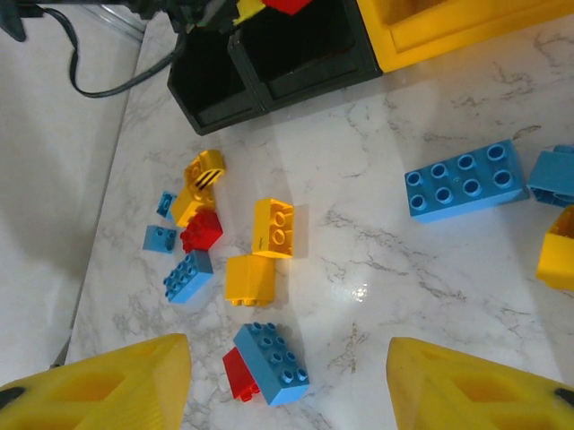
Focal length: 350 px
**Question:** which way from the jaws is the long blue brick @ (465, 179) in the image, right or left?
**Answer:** right

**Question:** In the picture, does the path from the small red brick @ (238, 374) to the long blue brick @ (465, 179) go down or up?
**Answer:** up

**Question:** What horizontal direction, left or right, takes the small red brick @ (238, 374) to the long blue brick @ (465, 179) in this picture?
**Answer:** right

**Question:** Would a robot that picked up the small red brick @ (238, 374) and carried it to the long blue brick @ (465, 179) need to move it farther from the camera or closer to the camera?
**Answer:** closer

